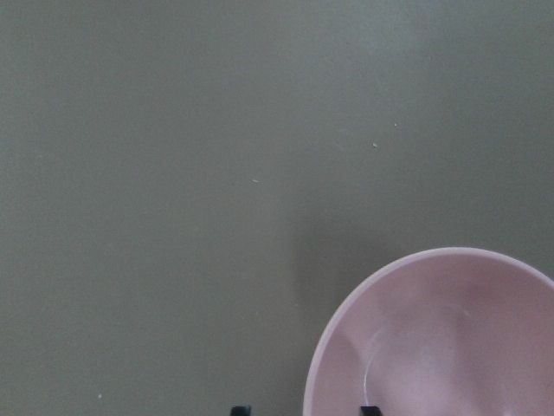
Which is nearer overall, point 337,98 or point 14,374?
point 14,374

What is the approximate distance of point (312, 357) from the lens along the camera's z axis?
214mm

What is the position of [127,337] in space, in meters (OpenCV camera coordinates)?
(-0.077, 0.066, 0.208)

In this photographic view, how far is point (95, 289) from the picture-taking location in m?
0.211

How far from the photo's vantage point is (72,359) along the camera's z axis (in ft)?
0.667

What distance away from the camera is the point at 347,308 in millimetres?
196

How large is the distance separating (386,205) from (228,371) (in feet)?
0.412

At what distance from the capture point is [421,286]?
207 millimetres

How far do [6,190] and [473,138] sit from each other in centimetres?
27.0

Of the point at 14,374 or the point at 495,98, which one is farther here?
the point at 495,98

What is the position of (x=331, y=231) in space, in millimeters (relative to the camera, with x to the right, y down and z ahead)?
(30, 12, 228)

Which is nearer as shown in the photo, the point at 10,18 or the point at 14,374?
the point at 14,374

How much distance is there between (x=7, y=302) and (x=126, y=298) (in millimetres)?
60

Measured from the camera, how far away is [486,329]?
0.210 metres

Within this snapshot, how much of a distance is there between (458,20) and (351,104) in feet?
0.315

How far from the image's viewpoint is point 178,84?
23.7 cm

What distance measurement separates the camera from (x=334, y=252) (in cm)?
22.5

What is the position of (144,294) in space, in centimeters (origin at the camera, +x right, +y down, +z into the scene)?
(-7.0, 4.4, 21.3)

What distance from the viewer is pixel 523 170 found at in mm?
245

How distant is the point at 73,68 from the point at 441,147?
0.729ft

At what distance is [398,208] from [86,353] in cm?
18.5
